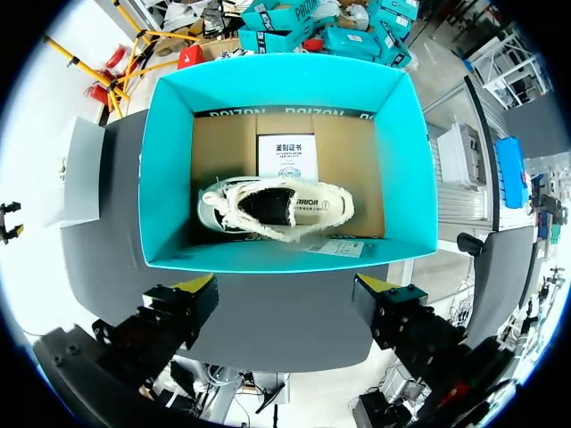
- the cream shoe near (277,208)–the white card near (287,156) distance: 12.5 centimetres
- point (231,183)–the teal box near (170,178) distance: 10.7 centimetres
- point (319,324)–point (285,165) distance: 34.0 centimetres
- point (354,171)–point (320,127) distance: 11.2 centimetres
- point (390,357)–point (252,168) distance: 184.1 centimetres
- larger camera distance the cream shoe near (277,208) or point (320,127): point (320,127)
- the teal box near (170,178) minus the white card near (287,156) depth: -7.8 centimetres
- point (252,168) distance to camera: 34.4 centimetres
